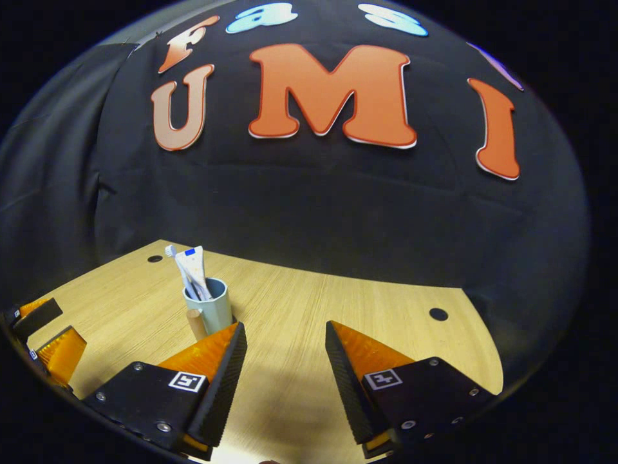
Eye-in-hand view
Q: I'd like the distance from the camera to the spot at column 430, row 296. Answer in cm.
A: 47.7
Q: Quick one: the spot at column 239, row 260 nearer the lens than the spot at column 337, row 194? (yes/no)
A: No.
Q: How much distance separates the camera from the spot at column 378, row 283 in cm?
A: 52.9
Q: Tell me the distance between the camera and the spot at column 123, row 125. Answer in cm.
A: 46.6
